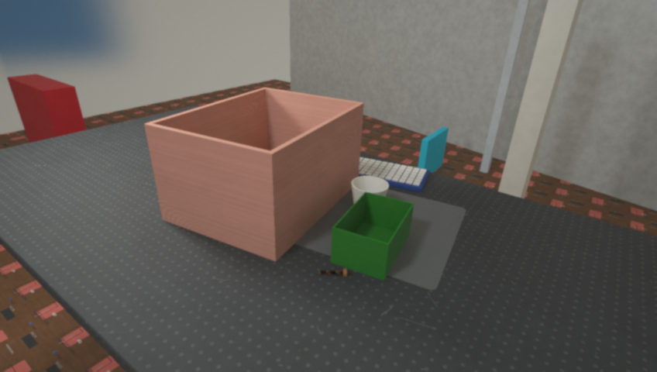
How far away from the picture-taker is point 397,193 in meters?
0.993

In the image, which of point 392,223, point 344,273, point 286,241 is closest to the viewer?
point 344,273

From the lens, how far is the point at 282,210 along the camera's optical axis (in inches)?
27.60

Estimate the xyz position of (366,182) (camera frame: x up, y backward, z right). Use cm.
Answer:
(0.8, -90.4, 8.9)

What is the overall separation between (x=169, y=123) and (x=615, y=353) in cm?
86.9

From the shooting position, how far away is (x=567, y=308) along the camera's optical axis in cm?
63.7

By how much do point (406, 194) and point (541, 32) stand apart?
4.638 feet

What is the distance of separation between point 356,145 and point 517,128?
145.6 cm

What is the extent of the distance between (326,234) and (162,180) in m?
0.360

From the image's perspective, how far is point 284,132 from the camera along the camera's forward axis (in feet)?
3.548

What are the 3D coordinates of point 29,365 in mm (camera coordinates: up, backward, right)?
(-737, -1561, -1230)

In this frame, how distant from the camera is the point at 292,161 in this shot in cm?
69.3

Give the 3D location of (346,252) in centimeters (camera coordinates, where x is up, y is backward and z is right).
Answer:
(-12.2, -69.9, 3.3)

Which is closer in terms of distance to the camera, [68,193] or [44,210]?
[44,210]

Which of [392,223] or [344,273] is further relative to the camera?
[392,223]

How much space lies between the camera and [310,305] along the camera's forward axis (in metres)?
0.624

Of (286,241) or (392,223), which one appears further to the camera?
(392,223)

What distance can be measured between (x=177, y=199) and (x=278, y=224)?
0.241 meters

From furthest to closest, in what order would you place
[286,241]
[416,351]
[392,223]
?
1. [392,223]
2. [286,241]
3. [416,351]

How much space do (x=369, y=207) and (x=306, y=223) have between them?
0.142 m

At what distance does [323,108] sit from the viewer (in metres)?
0.994

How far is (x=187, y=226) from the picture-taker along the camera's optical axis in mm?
810

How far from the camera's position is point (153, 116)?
4.994 ft
